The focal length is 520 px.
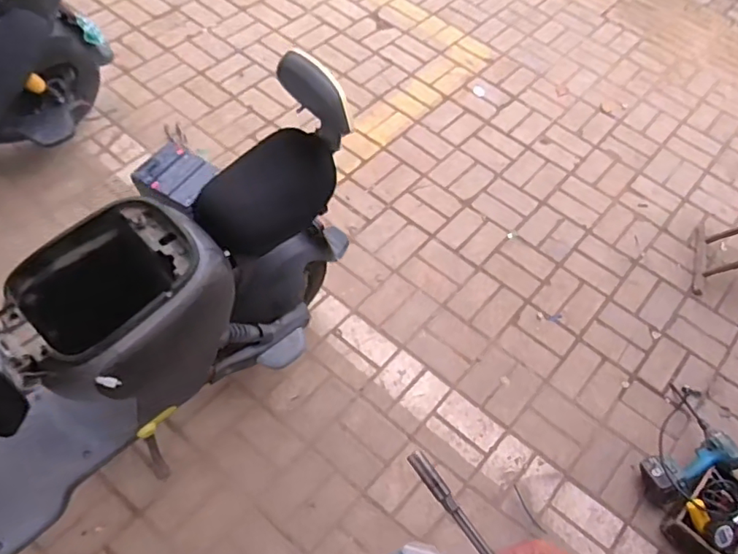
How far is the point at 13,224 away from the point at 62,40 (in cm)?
56.4

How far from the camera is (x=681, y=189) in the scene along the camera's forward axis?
1837mm

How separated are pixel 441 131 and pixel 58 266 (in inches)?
56.23

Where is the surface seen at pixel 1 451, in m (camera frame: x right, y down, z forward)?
(-0.735, 0.359, 1.098)

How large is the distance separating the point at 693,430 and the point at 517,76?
60.56 inches

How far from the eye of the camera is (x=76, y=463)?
44.47 inches

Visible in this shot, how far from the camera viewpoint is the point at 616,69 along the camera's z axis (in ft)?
7.16

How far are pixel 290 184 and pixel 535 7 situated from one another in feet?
6.11

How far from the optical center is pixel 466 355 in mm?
1538

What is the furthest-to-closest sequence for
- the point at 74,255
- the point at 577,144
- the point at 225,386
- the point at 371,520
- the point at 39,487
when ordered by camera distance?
the point at 577,144 > the point at 225,386 > the point at 371,520 > the point at 39,487 > the point at 74,255

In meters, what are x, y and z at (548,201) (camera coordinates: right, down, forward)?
(0.643, -0.261, 1.848)

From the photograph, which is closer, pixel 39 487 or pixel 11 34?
pixel 39 487

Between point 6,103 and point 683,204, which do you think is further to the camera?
point 683,204

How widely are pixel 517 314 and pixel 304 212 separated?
794mm

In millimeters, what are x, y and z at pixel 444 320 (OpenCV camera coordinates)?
(239, 139, 1604)

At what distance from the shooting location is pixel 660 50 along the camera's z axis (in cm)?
223.7

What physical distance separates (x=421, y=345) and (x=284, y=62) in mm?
839

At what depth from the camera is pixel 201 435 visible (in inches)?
54.89

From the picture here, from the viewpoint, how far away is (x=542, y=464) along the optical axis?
1334 millimetres

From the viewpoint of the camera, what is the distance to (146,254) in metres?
1.03

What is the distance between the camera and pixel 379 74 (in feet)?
7.23

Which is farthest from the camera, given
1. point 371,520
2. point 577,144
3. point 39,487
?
point 577,144

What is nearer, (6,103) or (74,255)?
(74,255)
